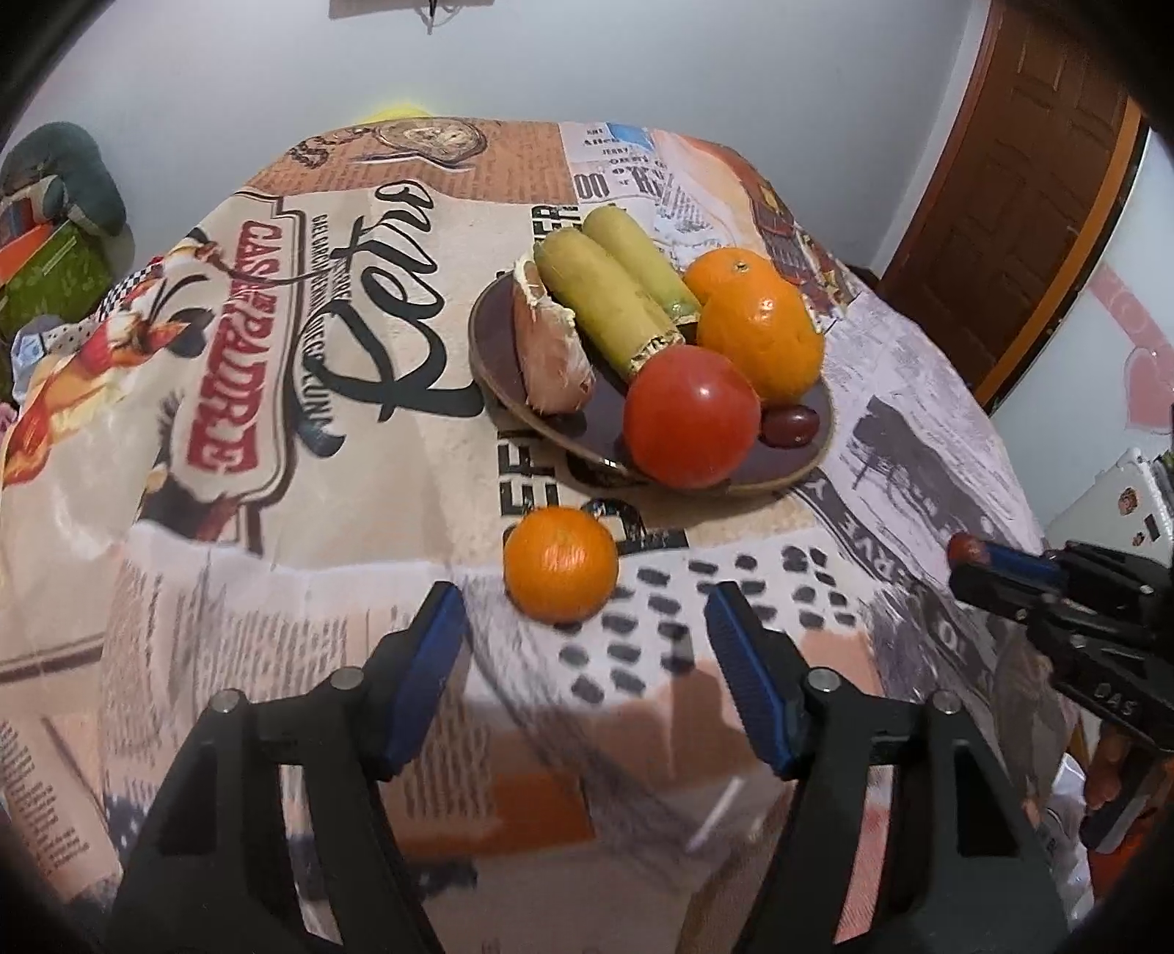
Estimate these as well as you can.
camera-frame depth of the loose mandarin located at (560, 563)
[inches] around 5.2 in
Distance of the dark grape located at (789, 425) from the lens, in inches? around 7.7 in
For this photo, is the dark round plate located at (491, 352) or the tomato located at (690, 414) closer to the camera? the tomato
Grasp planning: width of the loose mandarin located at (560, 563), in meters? around 0.036 m
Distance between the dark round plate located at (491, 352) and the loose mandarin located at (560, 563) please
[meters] around 0.106 m
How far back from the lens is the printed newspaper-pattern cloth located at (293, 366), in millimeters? around 187 mm
